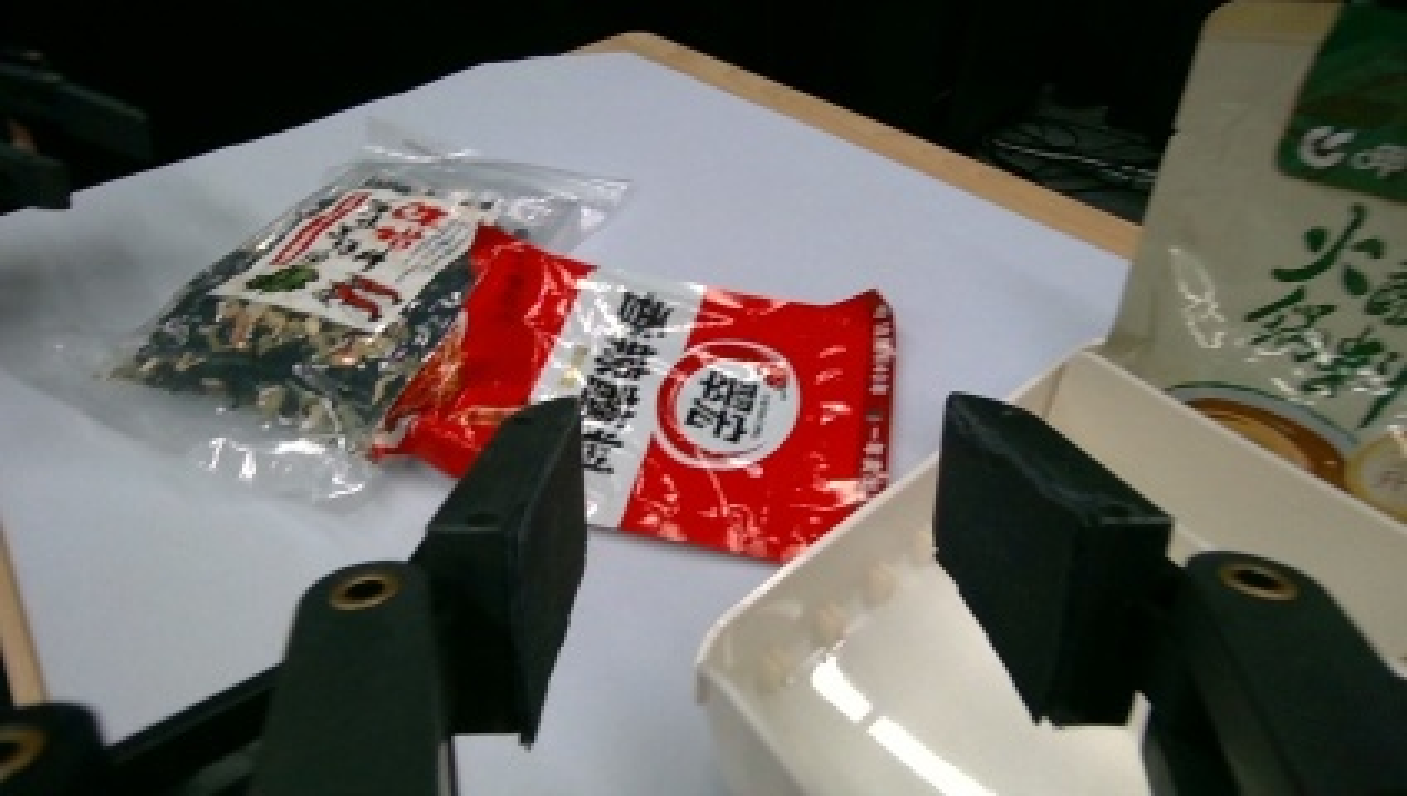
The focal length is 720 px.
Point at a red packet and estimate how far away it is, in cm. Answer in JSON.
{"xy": [731, 383], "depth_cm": 34.1}
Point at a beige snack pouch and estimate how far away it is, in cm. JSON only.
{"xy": [1262, 310], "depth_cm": 23.4}
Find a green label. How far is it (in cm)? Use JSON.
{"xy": [1345, 134], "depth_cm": 20.2}
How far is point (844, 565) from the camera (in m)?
0.232
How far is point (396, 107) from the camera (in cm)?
56.3
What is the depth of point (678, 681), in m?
0.244
